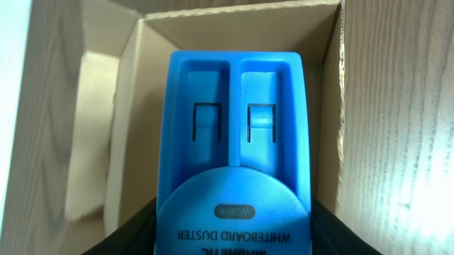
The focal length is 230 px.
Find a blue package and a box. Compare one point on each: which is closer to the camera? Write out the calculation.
Blue package: pixel (234, 202), depth ≈ 7.0 cm
Box: pixel (135, 81), depth ≈ 17.1 cm
Comparison: 7.0 < 17.1
Closer to the camera: blue package
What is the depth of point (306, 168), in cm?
7.4
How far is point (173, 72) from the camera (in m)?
0.086
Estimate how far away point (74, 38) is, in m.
0.324
